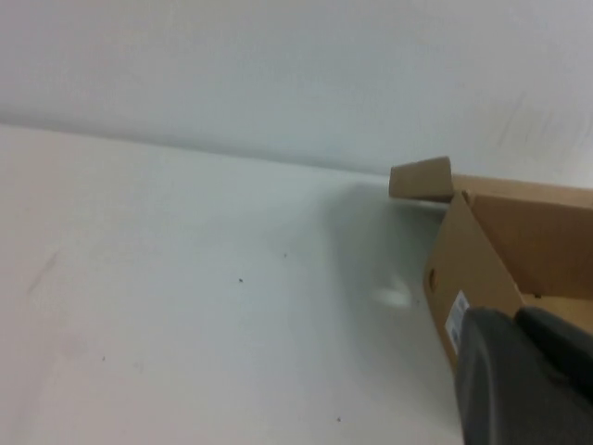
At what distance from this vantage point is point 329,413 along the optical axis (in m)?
0.47

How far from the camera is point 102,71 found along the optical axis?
0.73m

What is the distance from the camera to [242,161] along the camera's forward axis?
2.590 ft

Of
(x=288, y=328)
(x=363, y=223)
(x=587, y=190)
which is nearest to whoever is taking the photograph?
(x=288, y=328)

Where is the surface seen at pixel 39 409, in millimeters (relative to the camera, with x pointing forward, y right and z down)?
(431, -193, 132)

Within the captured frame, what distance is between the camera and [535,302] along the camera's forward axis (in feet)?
2.11

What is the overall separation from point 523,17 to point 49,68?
59.5 centimetres

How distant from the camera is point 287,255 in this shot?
633mm

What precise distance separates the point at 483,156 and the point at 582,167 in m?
0.15

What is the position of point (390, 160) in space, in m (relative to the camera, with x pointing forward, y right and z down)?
(0.819, 0.141, -0.109)

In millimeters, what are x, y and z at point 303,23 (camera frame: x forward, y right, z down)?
(693, 12, -260)

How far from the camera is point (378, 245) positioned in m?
0.68

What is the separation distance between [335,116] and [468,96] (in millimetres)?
178

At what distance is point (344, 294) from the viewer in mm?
597

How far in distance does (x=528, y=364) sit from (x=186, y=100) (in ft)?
2.37

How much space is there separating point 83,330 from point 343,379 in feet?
0.77

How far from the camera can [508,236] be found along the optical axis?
605mm

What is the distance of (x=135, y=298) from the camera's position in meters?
0.54

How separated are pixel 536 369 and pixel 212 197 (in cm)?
63.9

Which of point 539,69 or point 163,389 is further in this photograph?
point 539,69

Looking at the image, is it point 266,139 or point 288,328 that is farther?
point 266,139

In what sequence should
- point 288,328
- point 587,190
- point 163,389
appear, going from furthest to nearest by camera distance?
point 587,190 > point 288,328 > point 163,389

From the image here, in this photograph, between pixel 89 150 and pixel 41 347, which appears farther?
pixel 89 150
